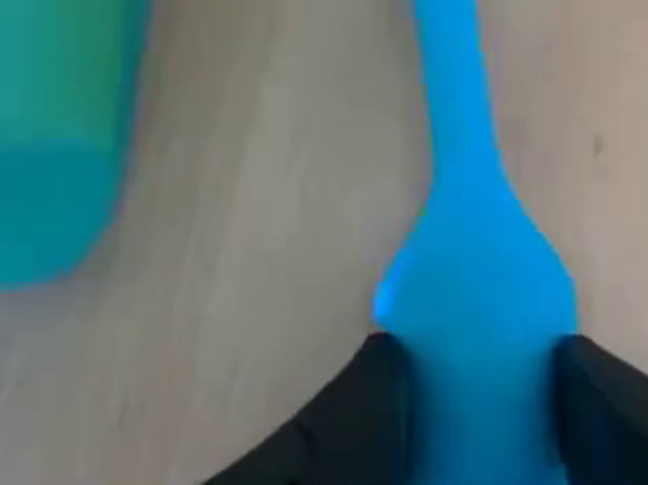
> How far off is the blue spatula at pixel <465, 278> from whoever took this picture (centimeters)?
9.2 cm.
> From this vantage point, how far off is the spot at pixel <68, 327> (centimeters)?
9.7 cm.
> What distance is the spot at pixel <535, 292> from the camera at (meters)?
0.091 m.
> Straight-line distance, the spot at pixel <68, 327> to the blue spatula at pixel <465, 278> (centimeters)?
5.5 cm.
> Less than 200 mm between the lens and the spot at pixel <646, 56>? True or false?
True.
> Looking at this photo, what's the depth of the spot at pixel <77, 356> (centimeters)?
9.7 cm.
